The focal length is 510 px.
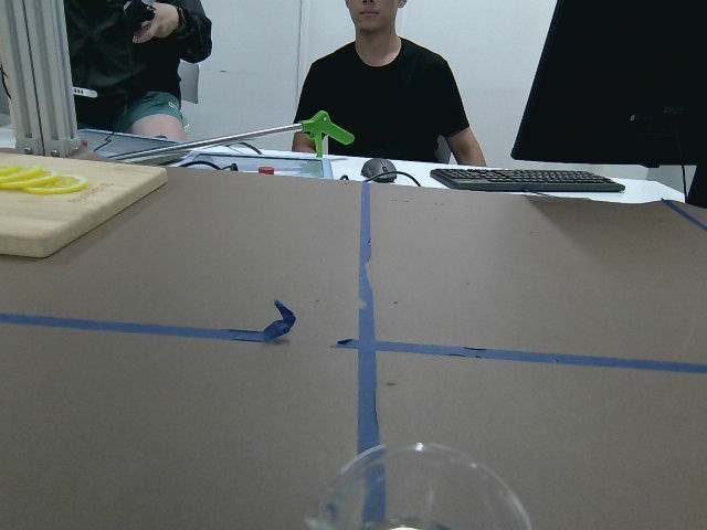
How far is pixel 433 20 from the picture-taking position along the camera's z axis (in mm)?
2360

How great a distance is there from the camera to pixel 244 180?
63.4 centimetres

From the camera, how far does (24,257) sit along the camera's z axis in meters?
0.378

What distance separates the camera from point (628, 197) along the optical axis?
3.891 ft

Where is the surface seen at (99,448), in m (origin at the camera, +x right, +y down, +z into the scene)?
(-0.107, 0.078, 0.214)

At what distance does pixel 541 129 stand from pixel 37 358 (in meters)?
0.665

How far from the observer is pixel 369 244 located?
18.17 inches

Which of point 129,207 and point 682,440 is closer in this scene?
point 682,440

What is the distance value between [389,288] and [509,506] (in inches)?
9.84

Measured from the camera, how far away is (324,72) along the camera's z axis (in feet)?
5.272

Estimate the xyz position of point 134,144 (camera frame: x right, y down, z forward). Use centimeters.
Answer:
(-48.0, -25.9, 111.0)

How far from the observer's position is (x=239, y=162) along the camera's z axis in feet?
3.460

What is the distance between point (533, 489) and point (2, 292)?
332 millimetres

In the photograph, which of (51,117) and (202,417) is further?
(51,117)

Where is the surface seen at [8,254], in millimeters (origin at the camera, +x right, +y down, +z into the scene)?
(-258, -7, 379)

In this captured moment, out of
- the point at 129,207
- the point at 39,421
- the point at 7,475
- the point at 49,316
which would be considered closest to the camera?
the point at 7,475

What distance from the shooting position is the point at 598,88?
706 mm

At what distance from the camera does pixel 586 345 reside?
328 millimetres

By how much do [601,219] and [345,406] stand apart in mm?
477

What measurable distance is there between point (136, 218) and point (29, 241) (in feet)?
0.363

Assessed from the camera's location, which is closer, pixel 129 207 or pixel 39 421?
pixel 39 421

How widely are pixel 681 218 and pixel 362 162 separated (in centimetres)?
79.3

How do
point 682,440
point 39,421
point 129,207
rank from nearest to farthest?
1. point 39,421
2. point 682,440
3. point 129,207
